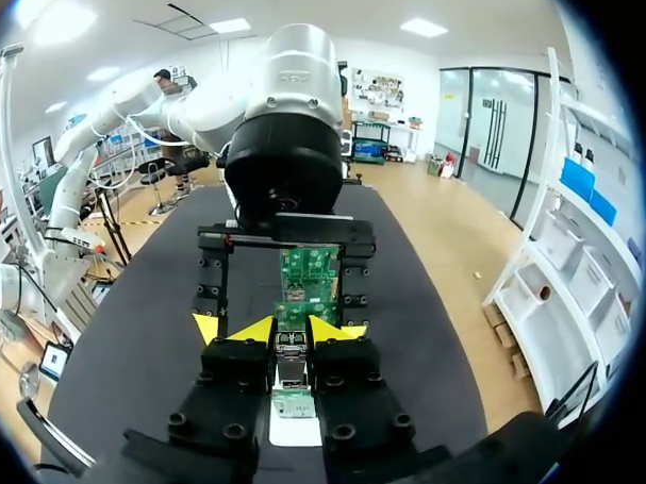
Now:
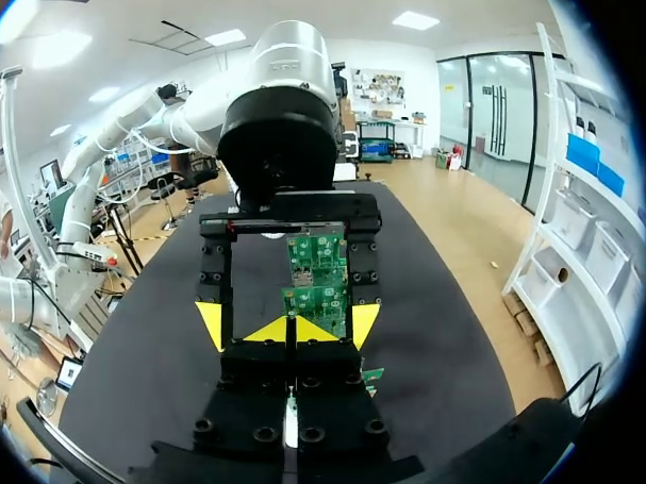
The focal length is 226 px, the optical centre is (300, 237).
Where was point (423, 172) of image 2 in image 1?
[413, 177]
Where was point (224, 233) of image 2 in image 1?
[222, 248]
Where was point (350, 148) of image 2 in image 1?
[344, 146]
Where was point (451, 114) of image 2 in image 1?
[448, 122]
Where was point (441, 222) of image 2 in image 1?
[427, 229]
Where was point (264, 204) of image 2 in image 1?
[262, 220]
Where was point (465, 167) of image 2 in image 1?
[457, 176]
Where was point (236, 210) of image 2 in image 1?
[235, 224]
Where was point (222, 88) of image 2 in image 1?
[226, 90]
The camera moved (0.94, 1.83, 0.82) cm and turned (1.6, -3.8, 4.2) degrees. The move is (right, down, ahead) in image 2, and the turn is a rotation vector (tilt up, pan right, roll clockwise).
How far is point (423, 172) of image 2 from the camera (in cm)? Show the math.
In image 1: (413, 177)
Lens distortion: too large to triangulate
Depth by eye ≈ 298.5 cm
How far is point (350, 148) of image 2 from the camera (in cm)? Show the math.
In image 1: (344, 146)
Lens distortion: too large to triangulate
Depth by eye ≈ 282.4 cm
